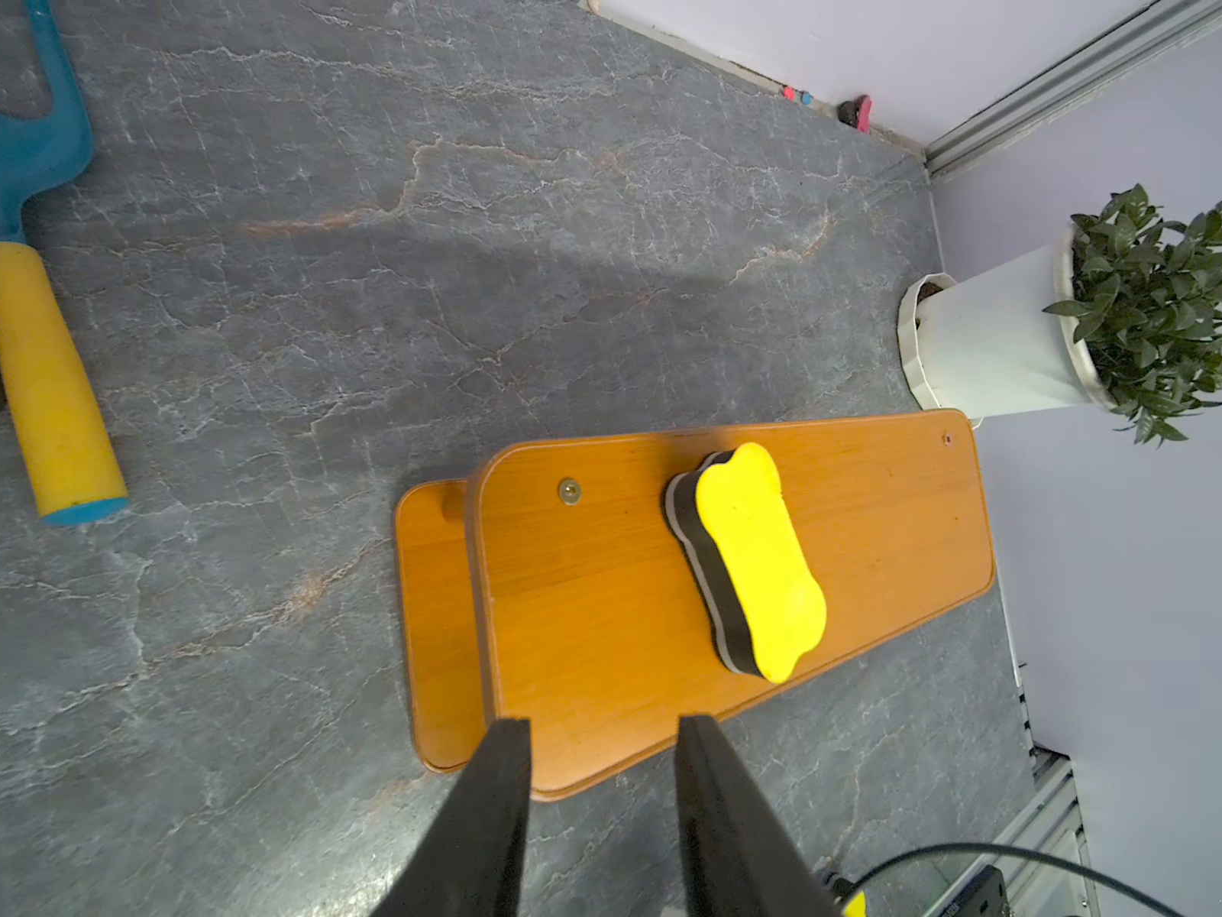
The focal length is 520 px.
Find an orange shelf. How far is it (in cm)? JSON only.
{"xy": [593, 602], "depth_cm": 15.7}
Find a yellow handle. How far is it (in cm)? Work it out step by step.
Pixel: (50, 381)
Edge pixels: (9, 243), (84, 508)
Size in the image = √((84 − 9)² + (508 − 243)²) = 275 px
True size ≈ 9.8 cm
Depth = focal length × true size / size in the image = 520 × 9.8 / 275 = 18.5 cm
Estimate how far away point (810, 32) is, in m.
0.47
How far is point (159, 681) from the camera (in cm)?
21.2
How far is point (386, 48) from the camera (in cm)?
29.6
